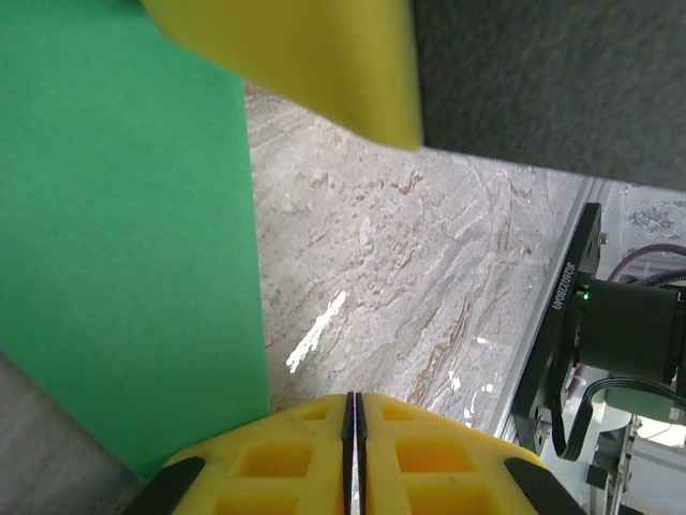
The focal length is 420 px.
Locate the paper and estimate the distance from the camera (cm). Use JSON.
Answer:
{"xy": [118, 215], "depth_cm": 5.6}

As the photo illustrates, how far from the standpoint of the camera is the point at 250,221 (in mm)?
74

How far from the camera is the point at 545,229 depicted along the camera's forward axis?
246mm

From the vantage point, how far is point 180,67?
61mm

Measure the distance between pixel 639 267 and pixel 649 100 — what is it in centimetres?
61.3

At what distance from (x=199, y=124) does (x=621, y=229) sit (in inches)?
23.91

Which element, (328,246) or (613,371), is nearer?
(328,246)

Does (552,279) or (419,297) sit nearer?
(419,297)

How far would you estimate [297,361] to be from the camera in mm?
91

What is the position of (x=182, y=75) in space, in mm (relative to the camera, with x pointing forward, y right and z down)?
(61, -24, -27)

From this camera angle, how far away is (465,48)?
0.100 ft

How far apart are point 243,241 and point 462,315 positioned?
0.362ft

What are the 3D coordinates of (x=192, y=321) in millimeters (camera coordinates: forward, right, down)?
(67, -25, 10)

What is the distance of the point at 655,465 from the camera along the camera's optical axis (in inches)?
110.41

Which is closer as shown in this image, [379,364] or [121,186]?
[121,186]

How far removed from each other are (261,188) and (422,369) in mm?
91

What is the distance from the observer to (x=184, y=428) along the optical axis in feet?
0.23

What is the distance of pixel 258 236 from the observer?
3.06 inches
